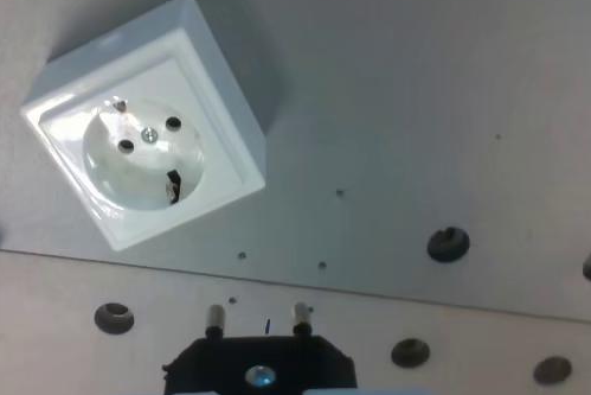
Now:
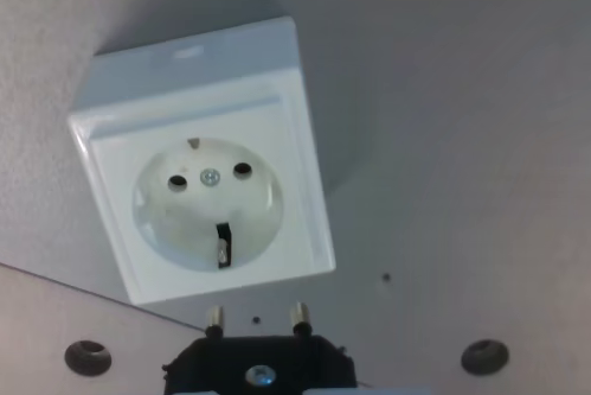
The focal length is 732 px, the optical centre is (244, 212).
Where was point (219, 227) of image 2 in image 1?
[169, 174]
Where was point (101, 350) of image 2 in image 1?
[125, 312]
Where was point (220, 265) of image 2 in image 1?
[171, 202]
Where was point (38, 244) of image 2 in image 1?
[47, 230]
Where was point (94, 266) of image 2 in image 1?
[96, 238]
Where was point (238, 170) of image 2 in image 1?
[170, 124]
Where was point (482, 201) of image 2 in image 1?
[399, 108]
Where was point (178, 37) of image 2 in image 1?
[107, 31]
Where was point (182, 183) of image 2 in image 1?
[130, 145]
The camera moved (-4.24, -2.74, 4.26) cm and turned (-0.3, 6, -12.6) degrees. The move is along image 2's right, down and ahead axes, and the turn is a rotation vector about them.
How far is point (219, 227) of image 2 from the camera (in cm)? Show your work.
Same point in image 1: (169, 174)
Lens distortion: small
Without the rotation = (169, 174) rotated by (0.3, -6, 12.6) degrees = (102, 145)
Parallax in x = 102 - 219 = -117 px
Pixels from centre = 102 - 244 = -142 px
Depth = (focal length * move right - pixels from centre * move ahead) / parallax = (732 * (-4.24) - (-142) * 4.26) / (-117) = (-3103.68 - (-604.92)) / (-117) = -2498.76 / (-117) = 21.4 cm
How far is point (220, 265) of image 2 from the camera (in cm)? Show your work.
Same point in image 1: (171, 202)
Lens distortion: small
Without the rotation = (171, 202) rotated by (0.3, -6, 12.6) degrees = (98, 174)
Parallax in x = 98 - 220 = -122 px
Pixels from centre = 98 - 244 = -146 px
Depth = (focal length * move right - pixels from centre * move ahead) / parallax = (732 * (-4.24) - (-146) * 4.26) / (-122) = (-3103.68 - (-621.96)) / (-122) = -2481.72 / (-122) = 20.3 cm
